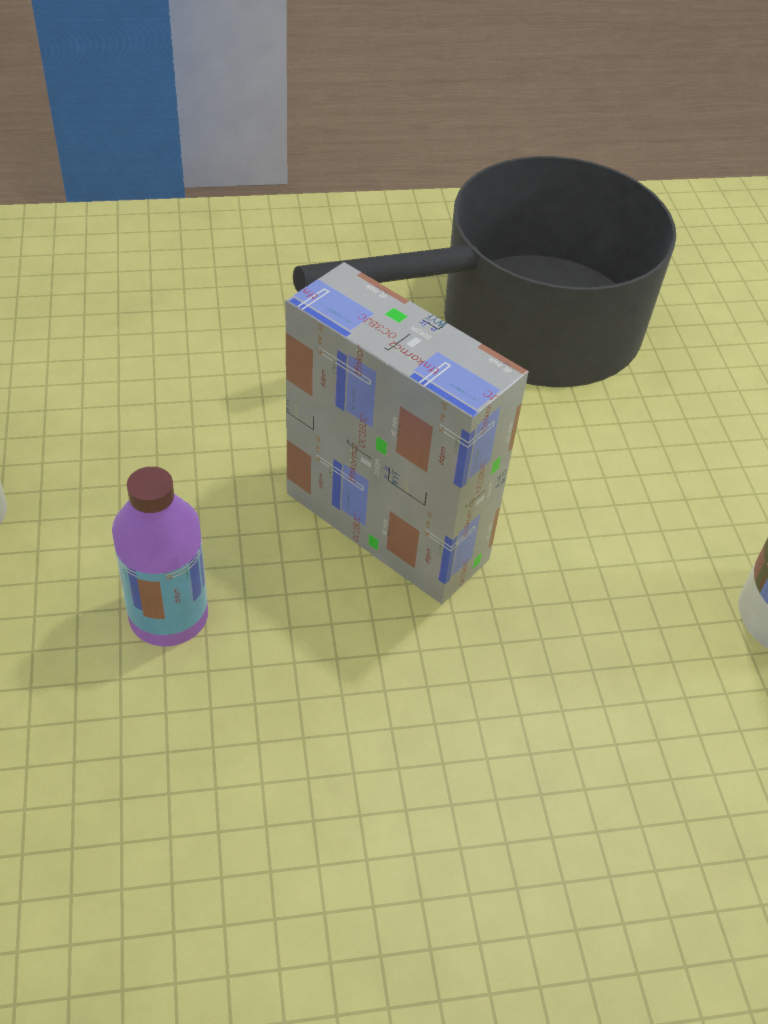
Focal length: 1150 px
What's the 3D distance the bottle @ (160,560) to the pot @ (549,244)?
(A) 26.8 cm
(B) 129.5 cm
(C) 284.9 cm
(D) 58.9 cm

(D)

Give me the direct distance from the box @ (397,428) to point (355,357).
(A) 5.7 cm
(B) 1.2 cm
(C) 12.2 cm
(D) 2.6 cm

(A)

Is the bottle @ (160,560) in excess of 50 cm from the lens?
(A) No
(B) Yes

(B)

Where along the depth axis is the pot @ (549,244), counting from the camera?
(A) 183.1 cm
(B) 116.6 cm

(B)

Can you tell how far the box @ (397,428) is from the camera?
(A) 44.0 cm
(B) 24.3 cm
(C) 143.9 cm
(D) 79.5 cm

(D)

